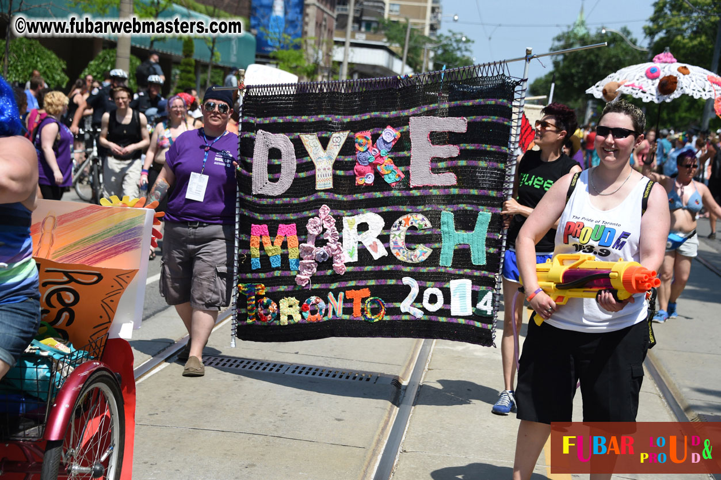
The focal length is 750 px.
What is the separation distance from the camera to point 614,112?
3.24m

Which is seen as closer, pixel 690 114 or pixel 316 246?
pixel 316 246

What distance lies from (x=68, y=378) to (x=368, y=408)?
2488mm

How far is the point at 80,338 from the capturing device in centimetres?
326

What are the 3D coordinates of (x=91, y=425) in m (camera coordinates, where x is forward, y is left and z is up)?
(3.11, 1.12, -0.77)

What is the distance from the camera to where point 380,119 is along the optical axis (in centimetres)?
511

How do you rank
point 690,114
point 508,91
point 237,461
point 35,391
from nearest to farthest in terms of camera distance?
1. point 35,391
2. point 237,461
3. point 508,91
4. point 690,114

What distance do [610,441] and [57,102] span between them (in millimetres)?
7493

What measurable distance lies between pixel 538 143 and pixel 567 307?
2.04 meters

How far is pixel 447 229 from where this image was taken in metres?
4.98

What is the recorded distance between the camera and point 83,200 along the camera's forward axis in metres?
12.9

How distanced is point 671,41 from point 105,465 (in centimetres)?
5173

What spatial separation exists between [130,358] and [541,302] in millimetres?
1866

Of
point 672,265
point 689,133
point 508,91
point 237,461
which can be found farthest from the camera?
point 689,133

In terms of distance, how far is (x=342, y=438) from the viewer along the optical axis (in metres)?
4.43

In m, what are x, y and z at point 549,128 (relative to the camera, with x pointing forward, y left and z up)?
(4.94, -1.25, 0.74)

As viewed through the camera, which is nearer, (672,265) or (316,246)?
(316,246)

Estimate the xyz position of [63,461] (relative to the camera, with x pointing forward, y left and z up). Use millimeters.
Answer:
(2879, 1140, -850)

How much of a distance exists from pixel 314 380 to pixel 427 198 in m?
1.60

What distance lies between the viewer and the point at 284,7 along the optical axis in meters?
57.5

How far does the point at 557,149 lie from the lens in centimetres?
505

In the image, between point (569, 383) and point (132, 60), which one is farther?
point (132, 60)

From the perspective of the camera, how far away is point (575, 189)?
11.0ft
